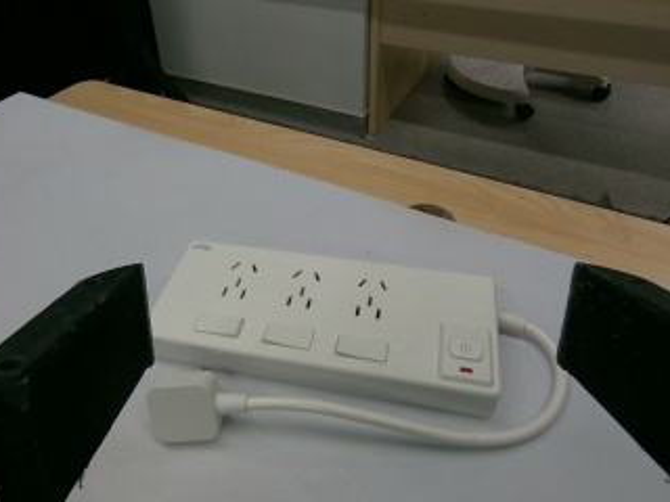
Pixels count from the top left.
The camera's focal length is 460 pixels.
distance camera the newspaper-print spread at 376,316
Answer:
Not in frame.
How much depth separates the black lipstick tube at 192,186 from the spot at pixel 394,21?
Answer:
No black lipstick tube in view.
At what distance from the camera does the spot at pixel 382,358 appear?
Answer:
259 mm.
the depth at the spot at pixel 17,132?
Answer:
504 mm.
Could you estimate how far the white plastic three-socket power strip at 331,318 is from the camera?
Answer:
280 mm.
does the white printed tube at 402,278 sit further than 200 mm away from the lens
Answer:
White printed tube not visible.
